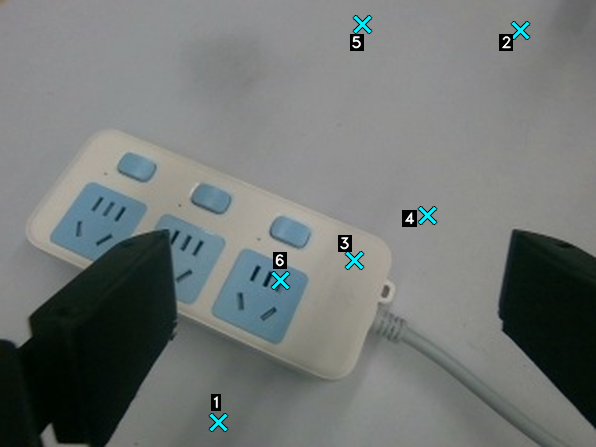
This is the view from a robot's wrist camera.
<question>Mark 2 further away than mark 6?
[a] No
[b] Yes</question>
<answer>b</answer>
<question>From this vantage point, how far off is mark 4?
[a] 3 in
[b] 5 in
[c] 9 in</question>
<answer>c</answer>
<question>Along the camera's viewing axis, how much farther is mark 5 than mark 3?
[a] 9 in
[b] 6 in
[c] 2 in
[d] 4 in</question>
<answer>d</answer>
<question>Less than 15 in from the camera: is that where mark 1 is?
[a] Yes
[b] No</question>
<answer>a</answer>
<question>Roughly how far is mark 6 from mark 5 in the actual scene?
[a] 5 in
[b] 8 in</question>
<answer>b</answer>
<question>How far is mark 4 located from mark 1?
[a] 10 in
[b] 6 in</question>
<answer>b</answer>
